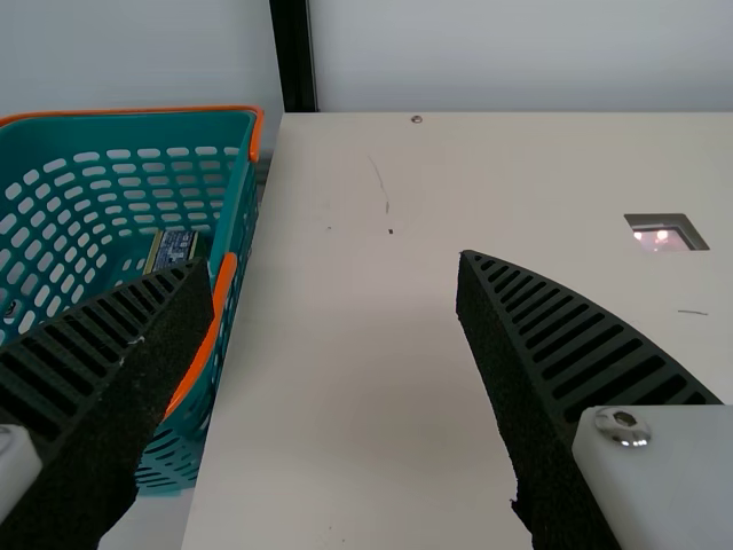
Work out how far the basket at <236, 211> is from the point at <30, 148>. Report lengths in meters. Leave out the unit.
0.261
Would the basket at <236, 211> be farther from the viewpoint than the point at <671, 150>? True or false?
false
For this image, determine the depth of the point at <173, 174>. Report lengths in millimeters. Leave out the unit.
491
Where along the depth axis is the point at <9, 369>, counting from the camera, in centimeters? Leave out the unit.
8.3
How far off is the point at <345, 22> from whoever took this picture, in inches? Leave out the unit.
19.9
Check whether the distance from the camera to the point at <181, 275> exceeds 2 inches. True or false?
true
